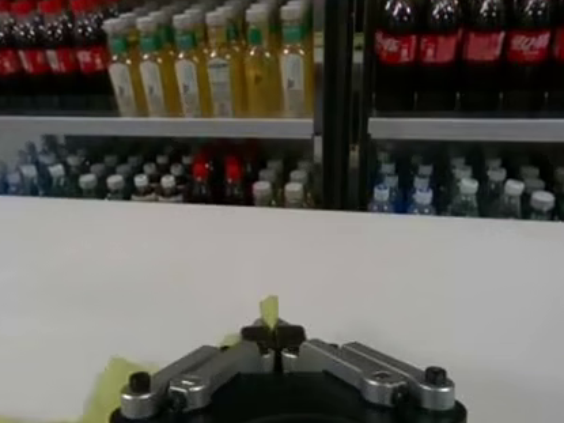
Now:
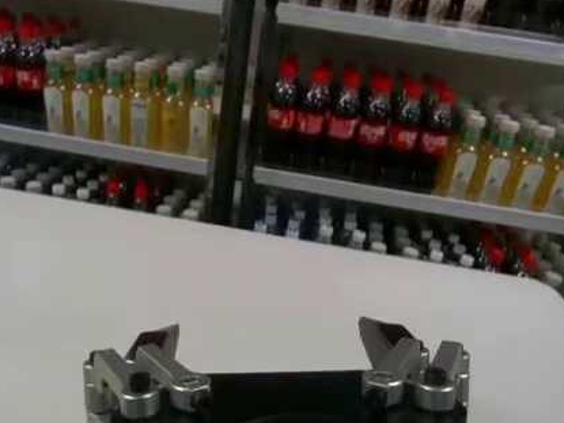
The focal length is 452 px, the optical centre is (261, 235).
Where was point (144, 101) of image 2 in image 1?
[223, 59]
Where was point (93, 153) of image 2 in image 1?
[173, 132]
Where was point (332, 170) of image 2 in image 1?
[472, 107]
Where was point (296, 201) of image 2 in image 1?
[416, 154]
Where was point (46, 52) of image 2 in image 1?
[105, 23]
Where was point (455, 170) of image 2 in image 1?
out of view
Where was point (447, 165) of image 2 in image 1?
out of view
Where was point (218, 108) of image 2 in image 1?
[320, 52]
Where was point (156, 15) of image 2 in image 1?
out of view
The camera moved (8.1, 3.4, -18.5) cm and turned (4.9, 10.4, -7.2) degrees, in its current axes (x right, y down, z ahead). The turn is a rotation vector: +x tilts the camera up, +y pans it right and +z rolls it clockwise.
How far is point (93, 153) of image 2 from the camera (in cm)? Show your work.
In image 1: (173, 132)
Lens distortion: small
Corrected for the turn = (173, 132) rotated by (-4.9, -10.4, 7.2) degrees = (98, 152)
Shift in x = 98 - 93 = 5 px, too small to triangulate
Depth ~ 108.0 cm
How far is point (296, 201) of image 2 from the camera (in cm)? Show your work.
In image 1: (416, 154)
Lens distortion: small
Corrected for the turn = (416, 154) rotated by (-4.9, -10.4, 7.2) degrees = (334, 210)
Shift in x = 334 - 296 = 38 px
Pixels from centre = 334 - 261 = 73 px
Depth = (focal length * move right - pixels from centre * move ahead) / shift = (452 * 8.1 - 73 * (-18.5)) / 38 = (3661.2 - (-1350.5)) / 38 = 5011.7 / 38 = 131.9 cm
